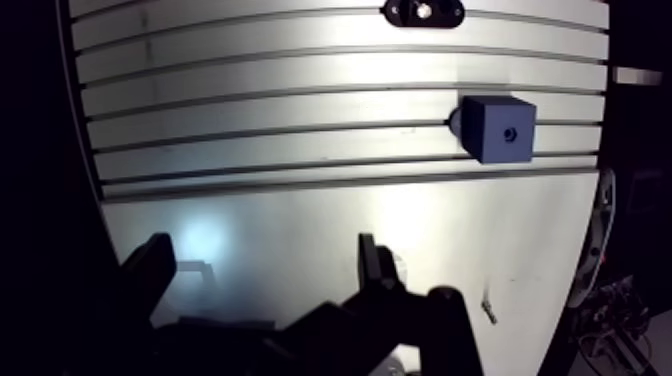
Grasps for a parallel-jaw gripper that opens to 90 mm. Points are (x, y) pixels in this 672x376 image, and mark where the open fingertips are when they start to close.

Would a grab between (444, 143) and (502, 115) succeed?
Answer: No

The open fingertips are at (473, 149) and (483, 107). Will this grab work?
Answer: No

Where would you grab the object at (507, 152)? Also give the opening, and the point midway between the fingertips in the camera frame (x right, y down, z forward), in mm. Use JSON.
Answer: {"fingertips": [[471, 161], [485, 94]], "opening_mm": 89, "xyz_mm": [185, -89, 455]}

